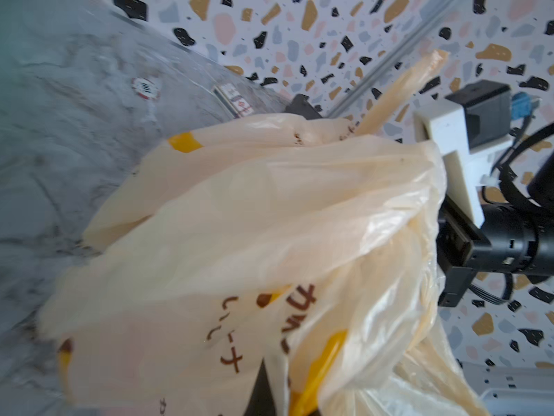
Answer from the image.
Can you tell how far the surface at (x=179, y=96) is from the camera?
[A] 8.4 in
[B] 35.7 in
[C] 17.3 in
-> [C] 17.3 in
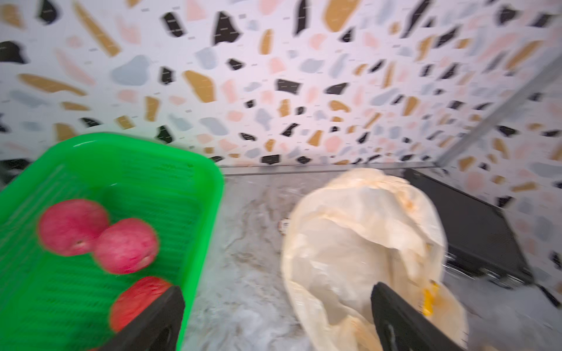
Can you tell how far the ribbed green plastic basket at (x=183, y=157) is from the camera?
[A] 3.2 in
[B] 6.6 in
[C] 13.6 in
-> [C] 13.6 in
